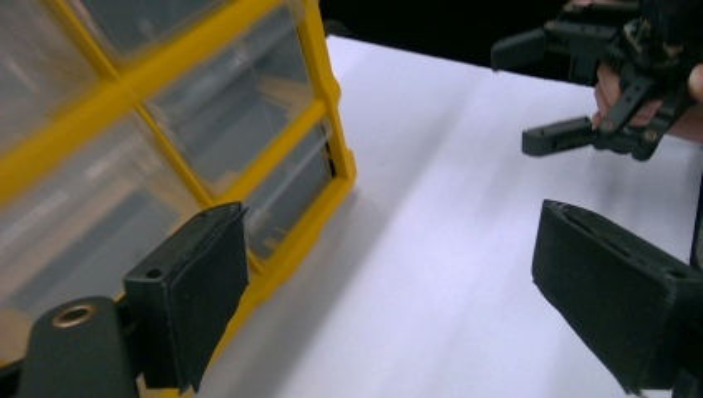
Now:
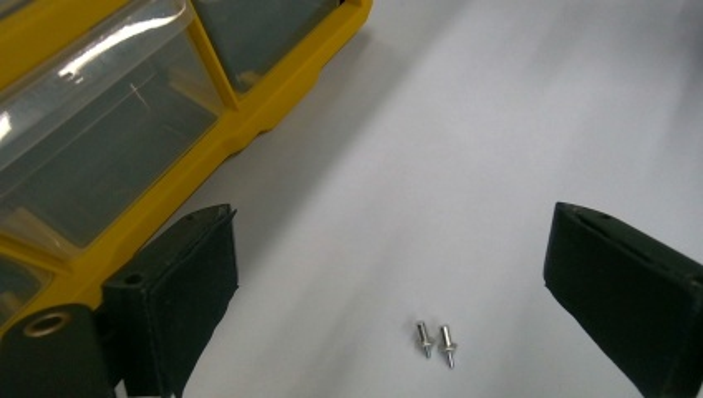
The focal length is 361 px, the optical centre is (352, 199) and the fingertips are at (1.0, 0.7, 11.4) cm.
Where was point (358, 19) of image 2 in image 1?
[347, 187]
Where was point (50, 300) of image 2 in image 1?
out of view
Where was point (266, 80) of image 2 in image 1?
[282, 245]
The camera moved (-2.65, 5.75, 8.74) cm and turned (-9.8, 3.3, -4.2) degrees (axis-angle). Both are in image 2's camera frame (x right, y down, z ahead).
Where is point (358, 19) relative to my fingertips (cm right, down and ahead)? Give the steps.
In image 1: (347, 187)
Lens distortion: small
Without the rotation = (347, 187) rotated by (9.8, -3.3, 4.2) degrees = (329, 123)
Disparity in y = 123 − 19 = 104 px
Pixels from centre = 123 − 199 = -76 px
Depth = (focal length × move down − pixels from centre × move ahead) / disparity = (361 × 5.75 − (-76) × 8.74) / 104 = (2075.75 − (-664.24)) / 104 = 2739.99 / 104 = 26.3 cm
Right of the camera = (x − centre x) × depth / focal length = (358 − 352) × 26.3 / 361 = 0.4 cm
Down from the camera = (y − centre y) × depth / focal length = (19 − 199) × 26.3 / 361 = -13.1 cm
From the fingertips = (right, down, depth) − fingertips = (0.4, -13.1, 26.3) − (1.0, 0.7, 11.4) = (-0.6, -13.8, 14.9) cm
If I closed now, would that point be between the fingertips? no
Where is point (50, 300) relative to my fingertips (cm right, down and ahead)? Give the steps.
In image 1: out of view, so can't triangulate
Estimated depth ≈ 16.5 cm
Right of the camera ≈ -14.0 cm
Down from the camera ≈ 4.7 cm
From the fingertips = (right, down, depth) − fingertips = (-14.0, 4.7, 16.5) − (1.0, 0.7, 11.4) = (-15.0, 4.0, 5.1) cm
If I closed now, would that point be between the fingertips? no
